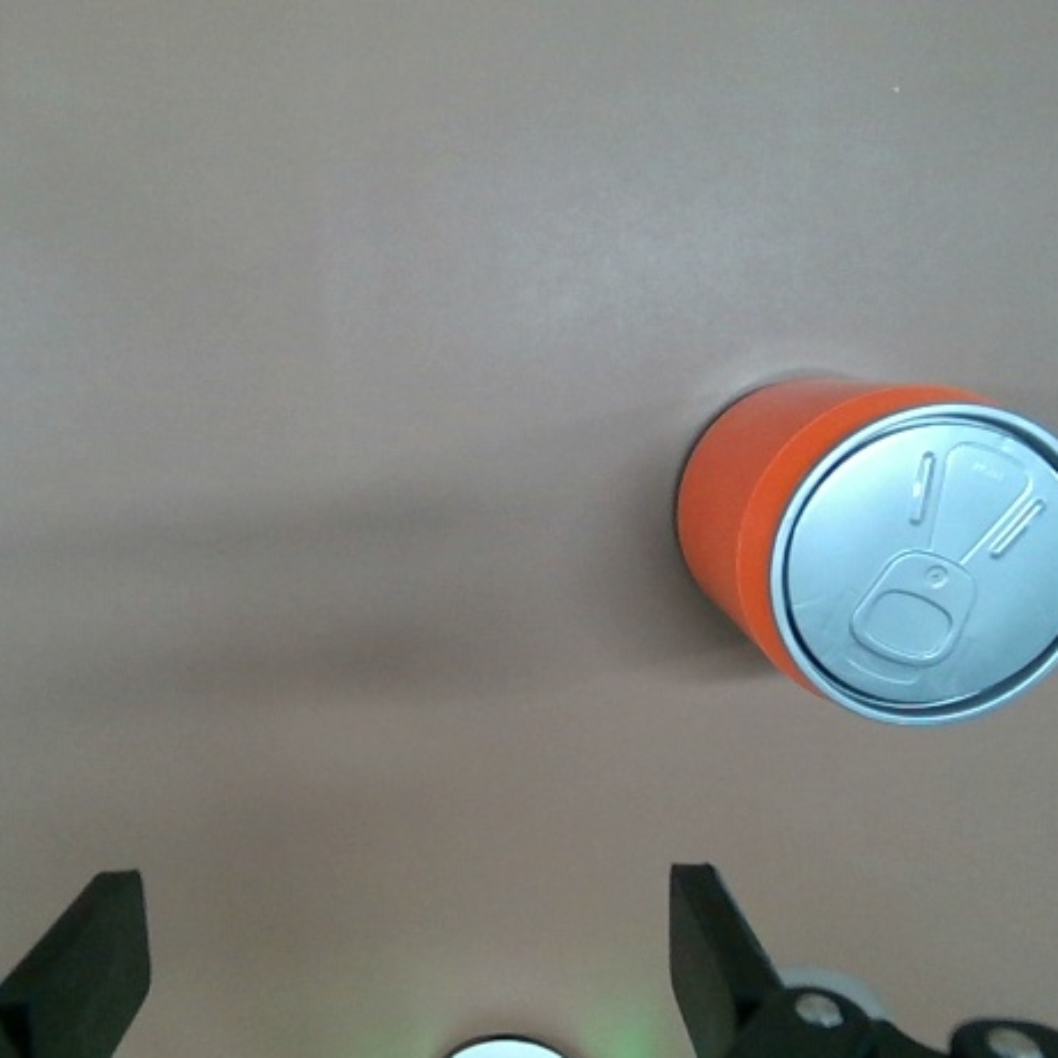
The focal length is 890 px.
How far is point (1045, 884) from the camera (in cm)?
69.1
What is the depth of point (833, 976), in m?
0.717
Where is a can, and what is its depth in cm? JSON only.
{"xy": [900, 539], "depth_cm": 44.2}
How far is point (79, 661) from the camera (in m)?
0.688
